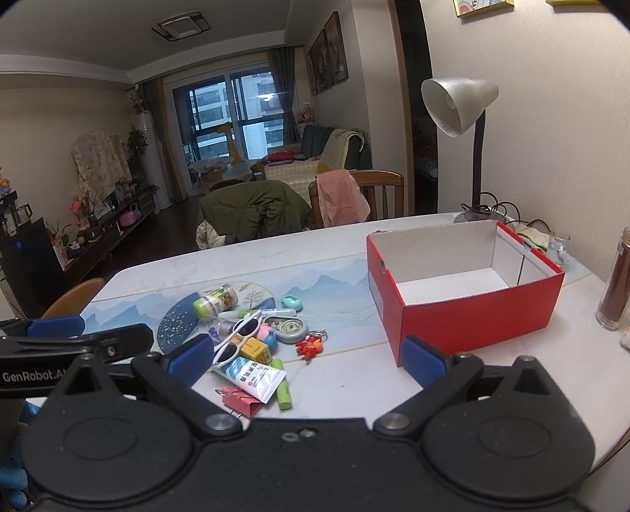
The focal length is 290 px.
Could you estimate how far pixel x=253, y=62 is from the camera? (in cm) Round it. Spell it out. three hundred ninety-one centimetres
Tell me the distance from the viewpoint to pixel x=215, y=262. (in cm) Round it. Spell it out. seventy-four centimetres
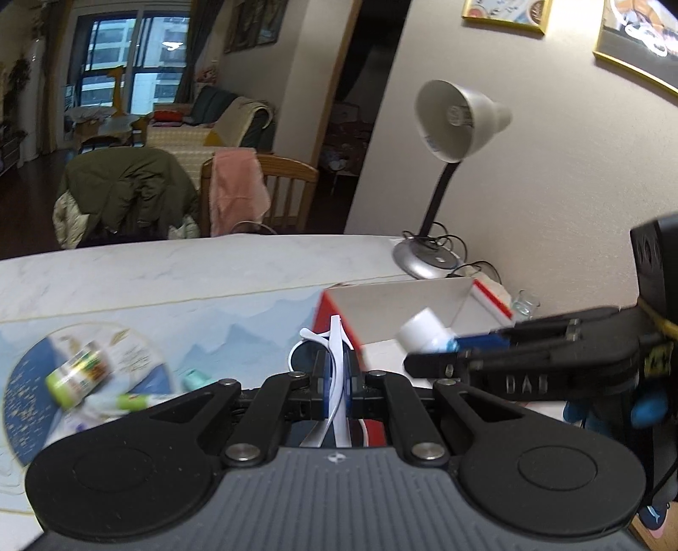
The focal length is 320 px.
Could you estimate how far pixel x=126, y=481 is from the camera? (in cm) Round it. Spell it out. four centimetres
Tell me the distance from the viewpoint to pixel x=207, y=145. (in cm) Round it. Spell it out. two hundred twelve centimetres
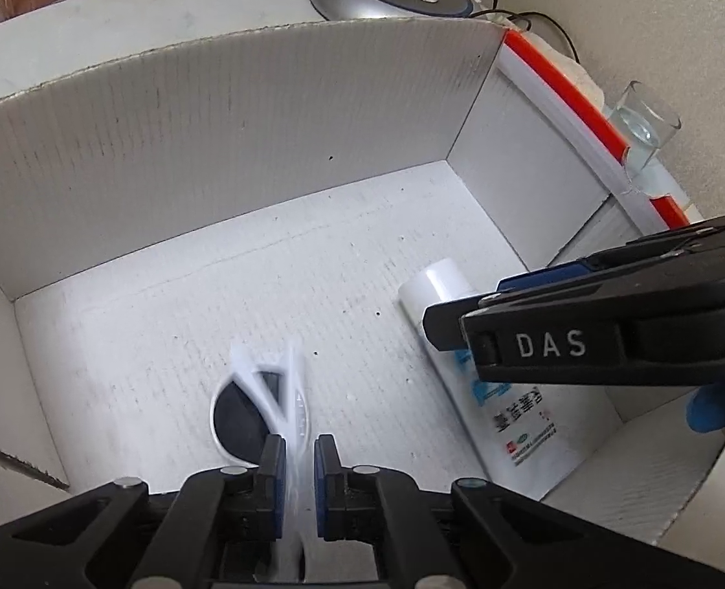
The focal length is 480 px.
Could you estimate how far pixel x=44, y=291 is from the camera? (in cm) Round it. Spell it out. twenty centimetres
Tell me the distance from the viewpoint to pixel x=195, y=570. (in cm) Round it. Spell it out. six centimetres
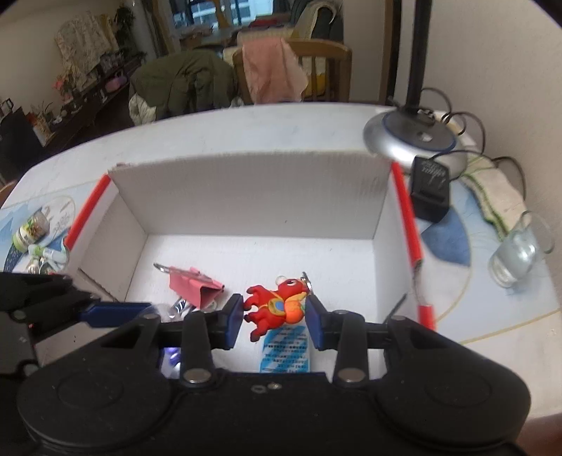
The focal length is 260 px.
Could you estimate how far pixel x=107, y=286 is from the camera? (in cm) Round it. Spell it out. twenty-three centimetres
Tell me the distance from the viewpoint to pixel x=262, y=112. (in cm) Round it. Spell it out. forty-six centimetres
